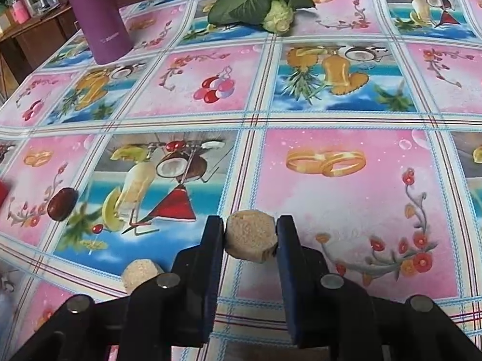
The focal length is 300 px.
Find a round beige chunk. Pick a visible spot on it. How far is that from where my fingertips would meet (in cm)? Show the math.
Where the fingertips would meet: pixel (249, 233), depth ≈ 12.9 cm
Round beige chunk: pixel (252, 237), depth ≈ 11.8 cm
Forward = object depth − fingertip depth = 11.8 − 12.9 = -1.1 cm
Right of the fingertips ≈ 0.1 cm
Down from the fingertips ≈ -0.1 cm
Distance = √(forward² + right² + down²) = √((-1.1)² + 0.1² + (-0.1)²) = 1.1 cm
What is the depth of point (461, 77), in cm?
23.6
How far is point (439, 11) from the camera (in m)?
0.326
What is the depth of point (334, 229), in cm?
16.2
